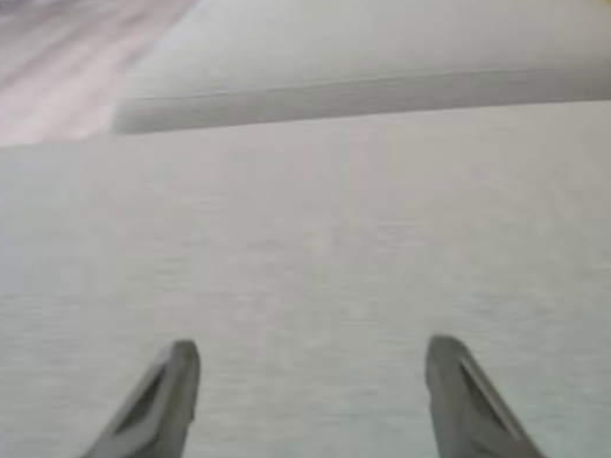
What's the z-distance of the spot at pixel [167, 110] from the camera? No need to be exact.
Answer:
Around 59 centimetres.
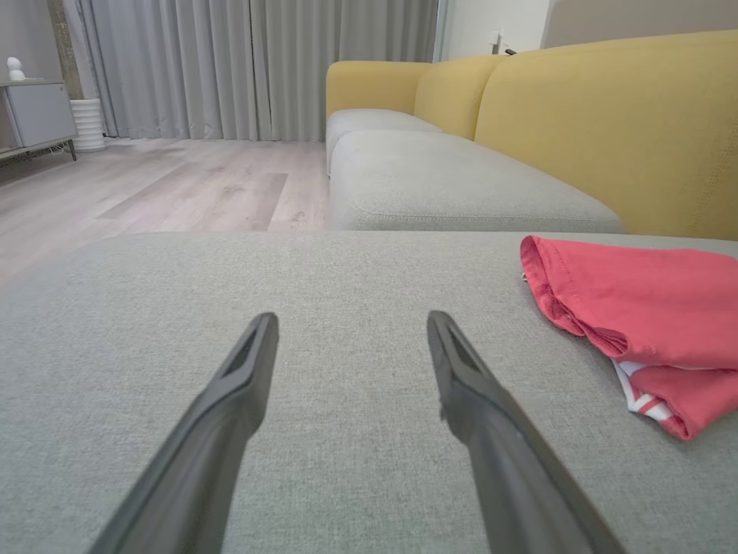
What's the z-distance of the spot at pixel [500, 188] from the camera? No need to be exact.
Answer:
Around 77 centimetres.
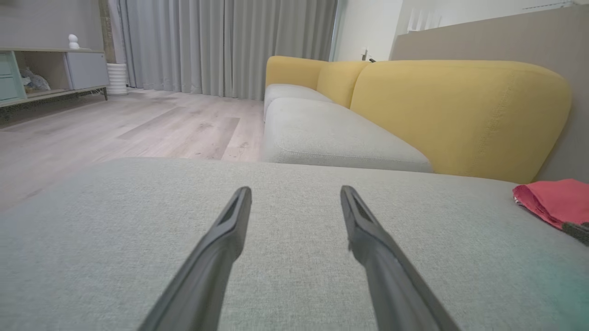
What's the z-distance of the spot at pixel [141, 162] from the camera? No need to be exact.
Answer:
Around 41 centimetres.
